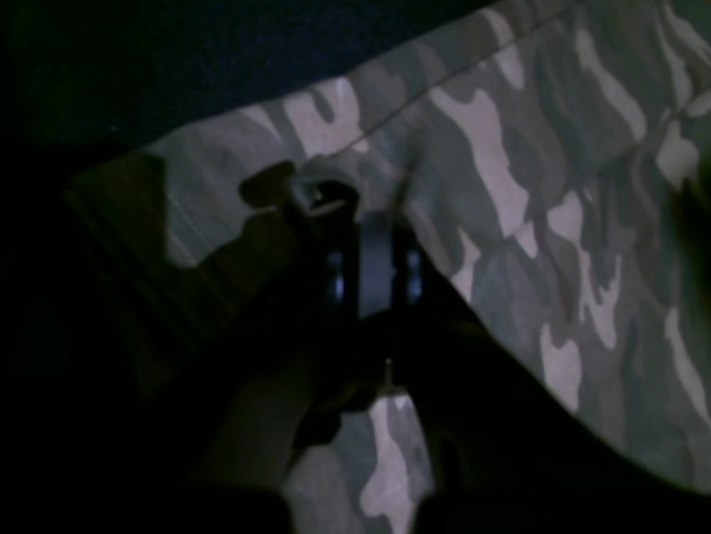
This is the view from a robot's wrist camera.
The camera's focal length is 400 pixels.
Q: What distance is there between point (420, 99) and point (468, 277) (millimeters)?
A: 65 mm.
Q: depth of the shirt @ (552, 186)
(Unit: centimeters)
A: 14.7 cm.
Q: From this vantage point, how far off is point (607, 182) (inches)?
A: 6.4 in.
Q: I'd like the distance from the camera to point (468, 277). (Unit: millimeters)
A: 149 mm.
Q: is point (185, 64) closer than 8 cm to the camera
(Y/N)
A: N.
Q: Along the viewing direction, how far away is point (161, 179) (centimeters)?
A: 12.4 cm.
